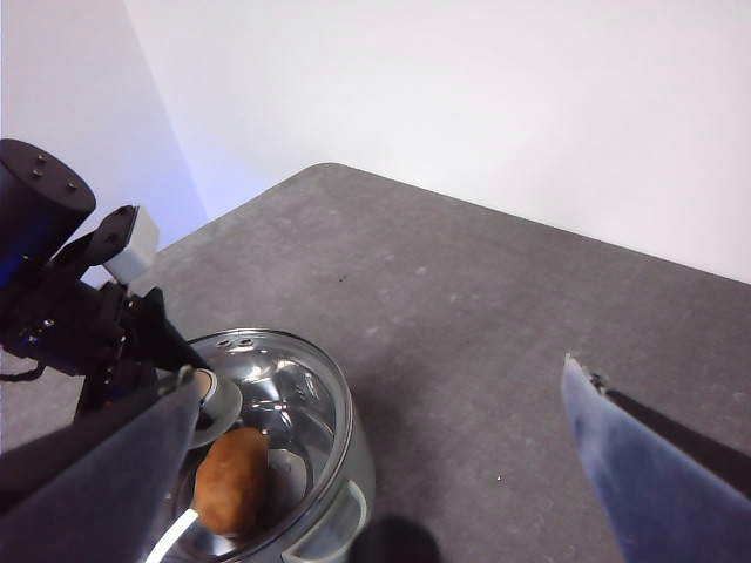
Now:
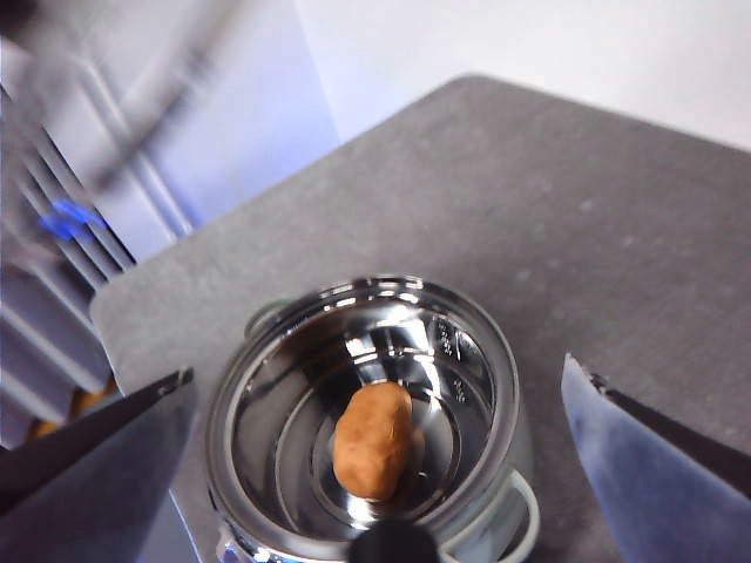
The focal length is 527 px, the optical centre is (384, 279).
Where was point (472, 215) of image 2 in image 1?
[327, 282]
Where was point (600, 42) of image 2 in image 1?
[425, 140]
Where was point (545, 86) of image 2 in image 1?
[387, 173]
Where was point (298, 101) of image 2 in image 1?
[166, 184]
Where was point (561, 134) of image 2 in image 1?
[401, 213]
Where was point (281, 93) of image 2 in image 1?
[147, 177]
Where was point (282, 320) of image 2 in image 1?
hidden
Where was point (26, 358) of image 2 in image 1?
out of view
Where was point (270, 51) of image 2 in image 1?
[136, 138]
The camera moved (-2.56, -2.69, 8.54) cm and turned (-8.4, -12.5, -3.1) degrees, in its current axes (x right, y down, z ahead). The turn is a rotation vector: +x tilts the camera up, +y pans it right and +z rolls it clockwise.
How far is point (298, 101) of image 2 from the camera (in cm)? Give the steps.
Match in image 1: (166, 184)
Lens distortion: small
Without the rotation = (166, 184) rotated by (8.4, 12.5, 3.1) degrees = (293, 101)
Parallax in x = 293 - 298 = -5 px, too small to triangulate
Estimated depth ~ 153.6 cm
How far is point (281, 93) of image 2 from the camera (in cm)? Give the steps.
Match in image 1: (147, 177)
Lens distortion: small
Without the rotation = (147, 177) rotated by (8.4, 12.5, 3.1) degrees = (276, 94)
Parallax in x = 276 - 281 = -5 px, too small to triangulate
Estimated depth ~ 149.3 cm
